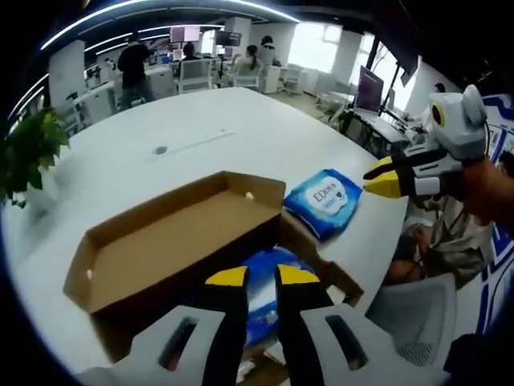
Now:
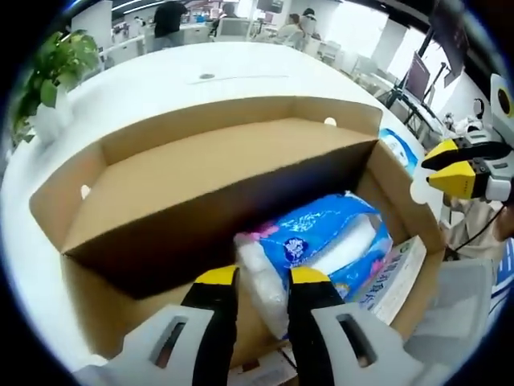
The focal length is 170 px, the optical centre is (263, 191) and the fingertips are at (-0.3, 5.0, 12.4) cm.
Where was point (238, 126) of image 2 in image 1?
[185, 208]
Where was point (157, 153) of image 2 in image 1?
[131, 240]
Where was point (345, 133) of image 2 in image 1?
[259, 208]
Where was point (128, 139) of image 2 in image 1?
[110, 230]
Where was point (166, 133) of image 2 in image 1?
[135, 223]
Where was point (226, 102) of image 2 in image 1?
[172, 191]
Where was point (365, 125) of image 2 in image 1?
[272, 199]
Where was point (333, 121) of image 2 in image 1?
[251, 195]
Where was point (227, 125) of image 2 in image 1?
[175, 209]
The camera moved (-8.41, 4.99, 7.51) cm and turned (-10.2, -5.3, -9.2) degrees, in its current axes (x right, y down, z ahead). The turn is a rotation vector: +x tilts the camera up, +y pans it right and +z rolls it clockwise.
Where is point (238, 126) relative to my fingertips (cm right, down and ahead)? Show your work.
Match in image 1: (185, 208)
Lens distortion: too large to triangulate
Depth ~ 21.8 cm
Right of the camera ~ -3.3 cm
Down from the camera ~ -8.8 cm
Offset = (right, down, depth) - fingertips = (-3.3, -8.8, 21.8) - (-0.3, 5.0, 12.4) = (-3.0, -13.8, 9.4) cm
Would closing now pinch that exact spot? no
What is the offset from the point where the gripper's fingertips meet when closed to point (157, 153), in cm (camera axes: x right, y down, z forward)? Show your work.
Match in image 1: (131, 240)
Lens distortion: too large to triangulate
Depth ~ 14.9 cm
Right of the camera ~ -11.1 cm
Down from the camera ~ -3.9 cm
Offset = (right, down, depth) - fingertips = (-11.1, -3.9, 14.9) - (-0.3, 5.0, 12.4) = (-10.8, -8.9, 2.5) cm
Would closing now pinch that exact spot? no
